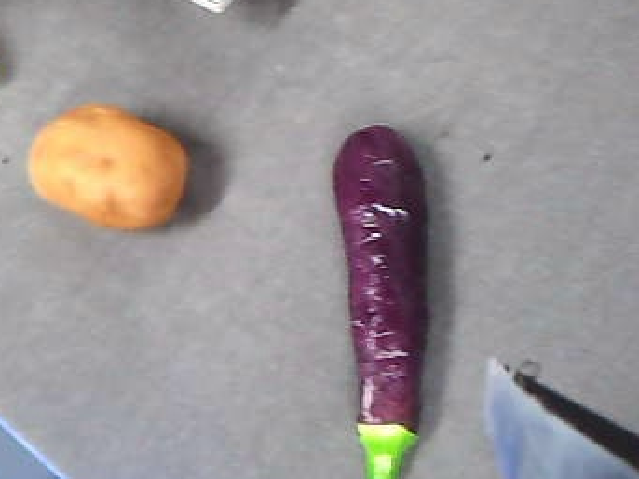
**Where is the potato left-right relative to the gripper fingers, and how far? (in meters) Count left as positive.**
+0.05

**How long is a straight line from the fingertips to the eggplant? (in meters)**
0.26

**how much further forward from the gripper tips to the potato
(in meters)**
0.29

